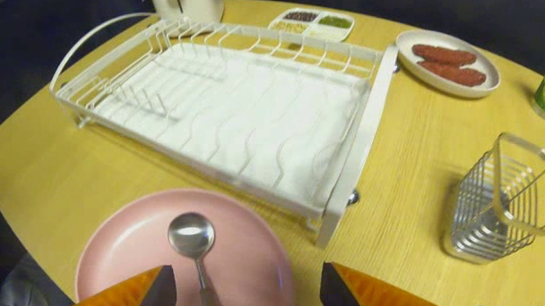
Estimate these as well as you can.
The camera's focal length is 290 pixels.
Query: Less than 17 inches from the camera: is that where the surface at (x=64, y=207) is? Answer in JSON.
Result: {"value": true}
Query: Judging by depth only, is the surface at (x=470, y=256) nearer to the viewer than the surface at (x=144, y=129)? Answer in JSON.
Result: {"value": true}
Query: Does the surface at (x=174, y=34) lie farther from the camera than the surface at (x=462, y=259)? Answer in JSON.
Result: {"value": true}
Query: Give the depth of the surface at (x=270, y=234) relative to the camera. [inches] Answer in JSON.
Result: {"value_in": 9.3}
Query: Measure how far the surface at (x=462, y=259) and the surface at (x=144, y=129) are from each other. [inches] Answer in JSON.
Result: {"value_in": 16.0}
